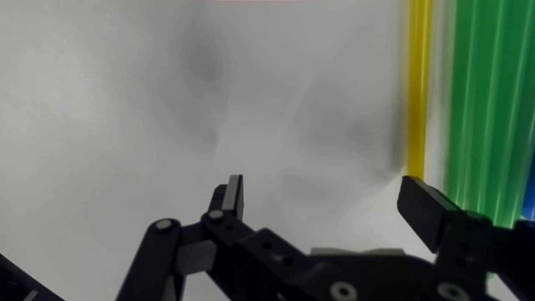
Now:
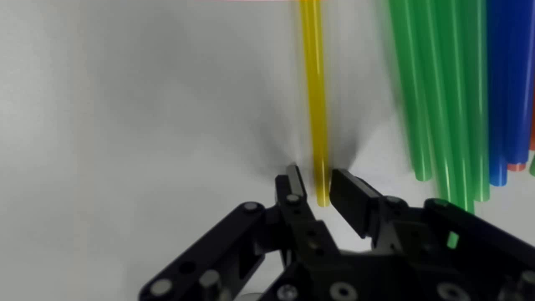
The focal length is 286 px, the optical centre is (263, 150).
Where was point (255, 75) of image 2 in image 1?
[352, 83]
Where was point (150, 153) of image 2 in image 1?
[236, 152]
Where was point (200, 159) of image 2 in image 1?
[282, 161]
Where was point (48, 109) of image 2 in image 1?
[153, 107]
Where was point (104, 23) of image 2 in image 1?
[219, 32]
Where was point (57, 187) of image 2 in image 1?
[146, 178]
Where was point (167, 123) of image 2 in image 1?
[258, 125]
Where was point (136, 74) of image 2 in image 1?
[238, 78]
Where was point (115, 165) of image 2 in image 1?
[201, 161]
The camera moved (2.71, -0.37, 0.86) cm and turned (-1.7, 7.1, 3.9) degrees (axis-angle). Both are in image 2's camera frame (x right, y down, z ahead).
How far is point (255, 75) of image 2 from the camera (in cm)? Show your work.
Match in image 1: (352, 83)
Lens distortion: small
Without the rotation = (352, 83) rotated by (1.7, -7.1, -3.9) degrees = (310, 71)
Shift in x = 310 − 255 = 55 px
Pixels from centre = 310 − 263 = 47 px
Depth = (focal length × move right − pixels from centre × move ahead) / shift = (286 × 2.71 − 47 × 0.86) / 55 = (775.06 − 40.42) / 55 = 734.64 / 55 = 13.4 cm
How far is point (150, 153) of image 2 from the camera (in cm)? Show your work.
Match in image 1: (236, 152)
Lens distortion: small
Without the rotation = (236, 152) rotated by (1.7, -7.1, -3.9) degrees = (200, 147)
Shift in x = 200 − 150 = 50 px
Pixels from centre = 200 − 263 = -63 px
Depth = (focal length × move right − pixels from centre × move ahead) / shift = (286 × 2.71 − (-63) × 0.86) / 50 = (775.06 − (-54.18)) / 50 = 829.24 / 50 = 16.6 cm
